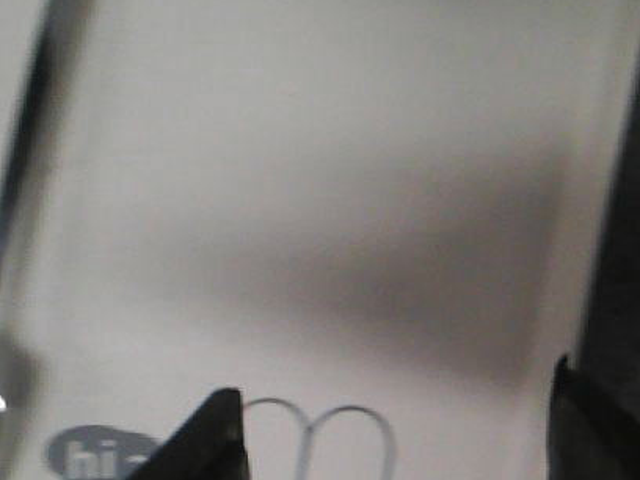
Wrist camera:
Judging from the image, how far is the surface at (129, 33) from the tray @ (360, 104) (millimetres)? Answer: 60 millimetres or so.
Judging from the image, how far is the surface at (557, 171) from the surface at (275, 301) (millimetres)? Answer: 80 millimetres or so.
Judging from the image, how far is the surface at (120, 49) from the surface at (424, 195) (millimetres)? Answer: 85 millimetres or so.
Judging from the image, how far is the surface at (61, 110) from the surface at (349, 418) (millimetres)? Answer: 107 millimetres or so.
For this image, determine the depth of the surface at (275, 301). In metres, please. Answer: Depth: 0.202 metres.
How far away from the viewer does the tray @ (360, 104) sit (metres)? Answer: Roughly 0.196 metres.
